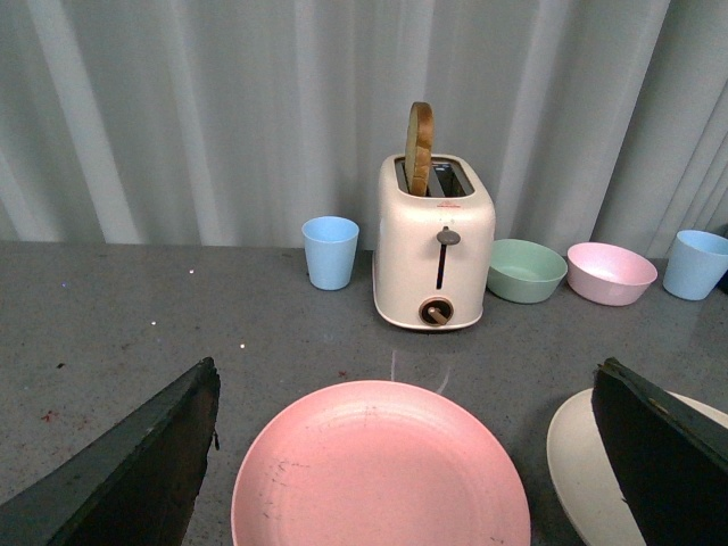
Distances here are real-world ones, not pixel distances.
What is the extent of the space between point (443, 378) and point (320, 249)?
227mm

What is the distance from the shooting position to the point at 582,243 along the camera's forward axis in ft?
2.305

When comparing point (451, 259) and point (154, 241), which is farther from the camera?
point (154, 241)

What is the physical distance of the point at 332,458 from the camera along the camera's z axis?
15.98 inches

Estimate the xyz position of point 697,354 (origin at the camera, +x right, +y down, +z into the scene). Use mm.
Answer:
(406, 91, 546)

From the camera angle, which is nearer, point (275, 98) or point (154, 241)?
point (275, 98)

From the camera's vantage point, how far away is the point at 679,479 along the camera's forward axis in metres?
0.076

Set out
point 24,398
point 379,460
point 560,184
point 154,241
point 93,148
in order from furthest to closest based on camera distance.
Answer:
point 154,241
point 560,184
point 93,148
point 24,398
point 379,460

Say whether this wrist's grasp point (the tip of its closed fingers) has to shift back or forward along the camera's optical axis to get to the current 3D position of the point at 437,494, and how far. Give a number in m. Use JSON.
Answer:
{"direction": "forward", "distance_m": 0.276}

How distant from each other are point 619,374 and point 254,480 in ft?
1.136

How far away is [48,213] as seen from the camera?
721 mm

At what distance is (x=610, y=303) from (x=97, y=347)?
660 millimetres

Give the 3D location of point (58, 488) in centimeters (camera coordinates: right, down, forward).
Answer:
(-4.2, 2.9, 6.2)

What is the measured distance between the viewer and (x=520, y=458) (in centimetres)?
41.4

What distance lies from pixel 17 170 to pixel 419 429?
68.3cm

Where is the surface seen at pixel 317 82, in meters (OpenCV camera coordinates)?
(-0.060, -0.261, 0.599)

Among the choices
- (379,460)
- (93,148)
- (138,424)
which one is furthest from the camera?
(93,148)

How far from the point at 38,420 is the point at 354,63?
1.836 ft

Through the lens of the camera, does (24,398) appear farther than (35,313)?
No

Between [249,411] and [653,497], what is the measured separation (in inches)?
16.37

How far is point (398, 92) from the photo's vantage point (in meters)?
0.625

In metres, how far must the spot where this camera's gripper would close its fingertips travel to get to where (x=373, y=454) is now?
0.338

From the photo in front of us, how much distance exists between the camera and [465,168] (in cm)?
59.9

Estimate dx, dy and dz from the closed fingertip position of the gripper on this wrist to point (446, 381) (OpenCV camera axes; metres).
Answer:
(0.082, 0.090, 0.394)

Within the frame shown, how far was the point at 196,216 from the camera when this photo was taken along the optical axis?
2.393ft

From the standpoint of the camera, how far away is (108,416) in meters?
0.435

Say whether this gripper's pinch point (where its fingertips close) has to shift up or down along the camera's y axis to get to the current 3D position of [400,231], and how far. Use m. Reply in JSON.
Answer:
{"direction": "up", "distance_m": 0.073}
